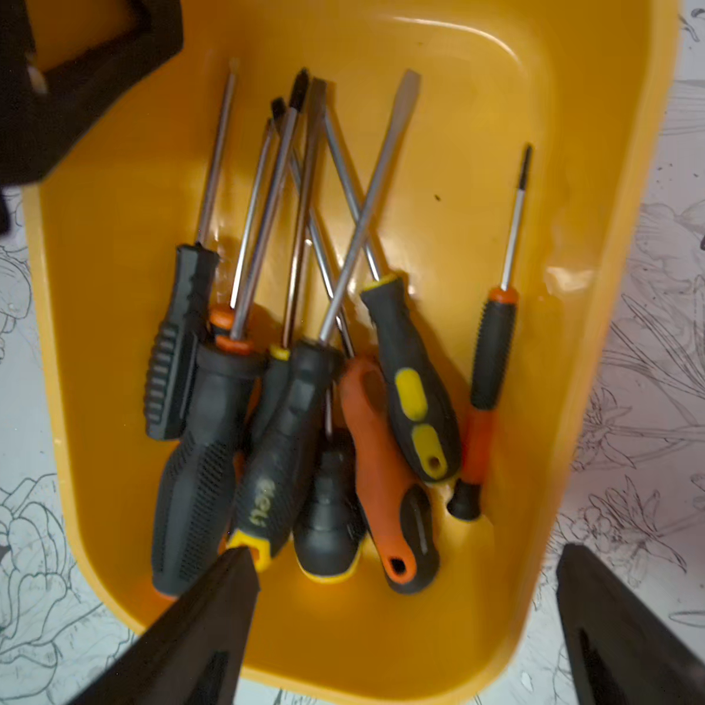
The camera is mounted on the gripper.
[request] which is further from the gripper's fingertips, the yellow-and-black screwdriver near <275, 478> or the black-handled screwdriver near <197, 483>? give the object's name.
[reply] black-handled screwdriver
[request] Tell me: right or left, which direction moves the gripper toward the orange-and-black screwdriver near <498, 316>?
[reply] right
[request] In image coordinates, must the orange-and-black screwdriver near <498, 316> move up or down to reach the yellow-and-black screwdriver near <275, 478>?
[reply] down
